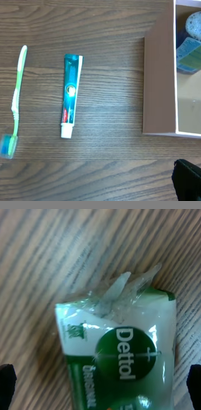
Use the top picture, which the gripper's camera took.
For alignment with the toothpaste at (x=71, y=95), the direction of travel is left.
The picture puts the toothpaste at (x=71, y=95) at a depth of 0.295 meters.
